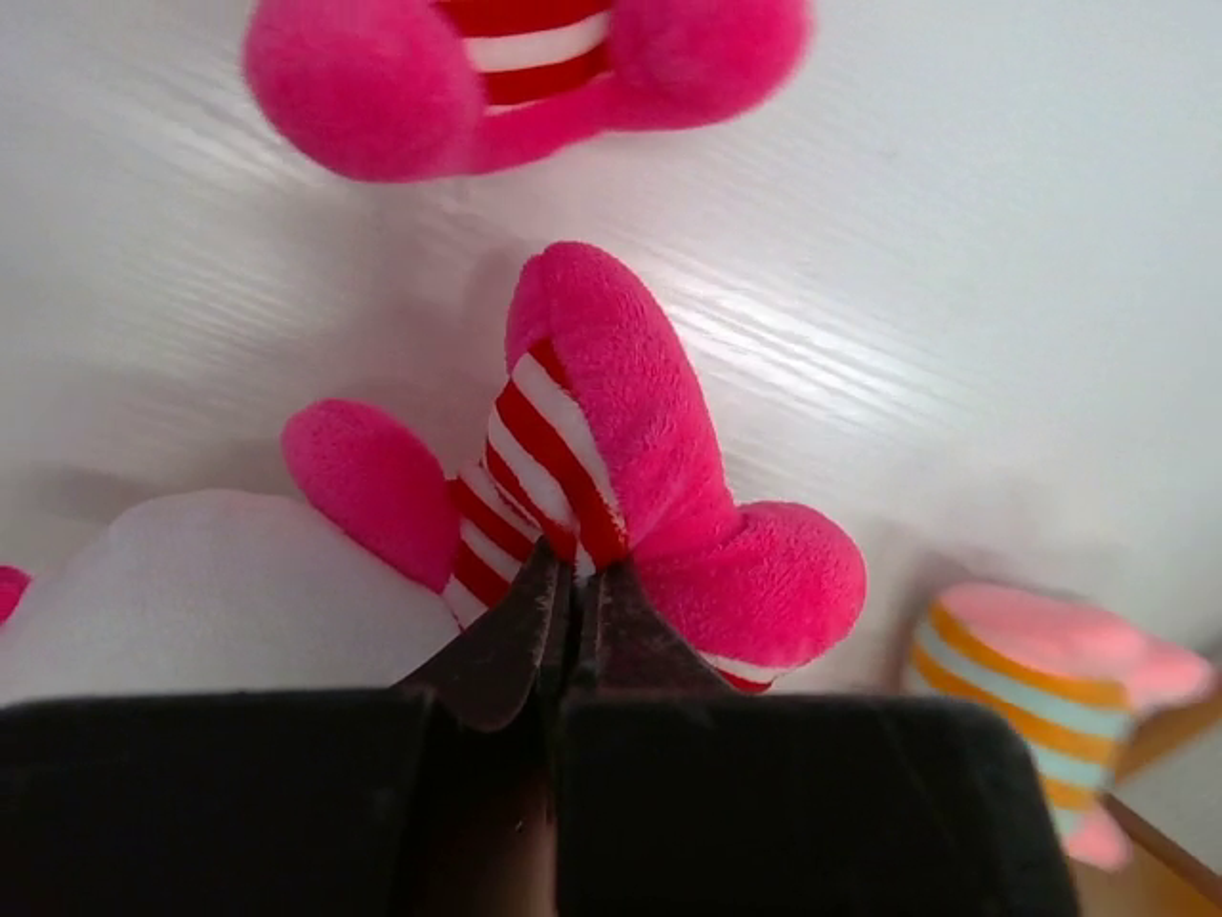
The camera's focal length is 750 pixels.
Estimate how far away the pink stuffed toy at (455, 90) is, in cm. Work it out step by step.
True size ≈ 9.6 cm
Edges: (252, 90), (772, 90)
Size in pixels = 772 - 252 = 520 px
Distance from the camera = focal length · true size / size in pixels = 750 · 9.6 / 520 = 13.8 cm
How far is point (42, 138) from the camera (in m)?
0.164
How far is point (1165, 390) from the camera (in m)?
0.287
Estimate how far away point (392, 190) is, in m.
0.187
